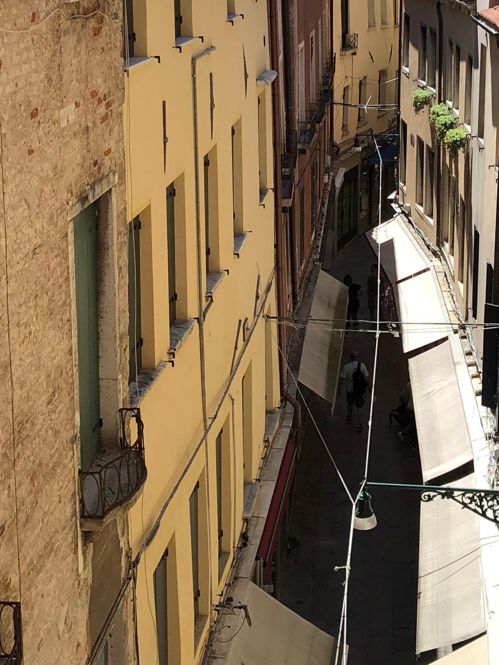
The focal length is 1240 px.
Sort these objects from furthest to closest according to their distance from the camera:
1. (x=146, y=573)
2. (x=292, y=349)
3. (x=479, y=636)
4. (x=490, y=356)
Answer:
(x=292, y=349) → (x=490, y=356) → (x=479, y=636) → (x=146, y=573)

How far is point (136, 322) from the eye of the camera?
10151 millimetres

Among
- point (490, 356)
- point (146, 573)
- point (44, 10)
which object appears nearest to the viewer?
point (44, 10)

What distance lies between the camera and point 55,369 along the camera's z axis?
7.36 metres

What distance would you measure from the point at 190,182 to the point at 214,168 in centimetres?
185

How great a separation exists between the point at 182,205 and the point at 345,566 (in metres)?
6.19

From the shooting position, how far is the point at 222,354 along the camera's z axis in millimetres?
13701

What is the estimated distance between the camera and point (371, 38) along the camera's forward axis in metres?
36.1

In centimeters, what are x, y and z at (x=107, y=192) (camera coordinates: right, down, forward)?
(-95, -95, 838)

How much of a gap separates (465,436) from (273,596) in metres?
3.40

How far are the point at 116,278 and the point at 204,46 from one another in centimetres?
430

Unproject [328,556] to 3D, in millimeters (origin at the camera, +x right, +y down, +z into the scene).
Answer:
(1182, 3253, 18755)

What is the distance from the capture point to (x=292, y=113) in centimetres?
2111

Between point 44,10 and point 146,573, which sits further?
point 146,573

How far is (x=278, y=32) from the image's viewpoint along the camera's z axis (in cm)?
1881

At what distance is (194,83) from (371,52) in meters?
25.7

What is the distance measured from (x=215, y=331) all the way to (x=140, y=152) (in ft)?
12.6

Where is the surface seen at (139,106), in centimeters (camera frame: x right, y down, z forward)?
(-85, -176, 955)

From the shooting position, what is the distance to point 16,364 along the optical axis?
667 cm

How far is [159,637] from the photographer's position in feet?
36.2

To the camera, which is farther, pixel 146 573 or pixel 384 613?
pixel 384 613

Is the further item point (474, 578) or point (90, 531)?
point (474, 578)

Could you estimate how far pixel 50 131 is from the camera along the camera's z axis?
7.01 meters
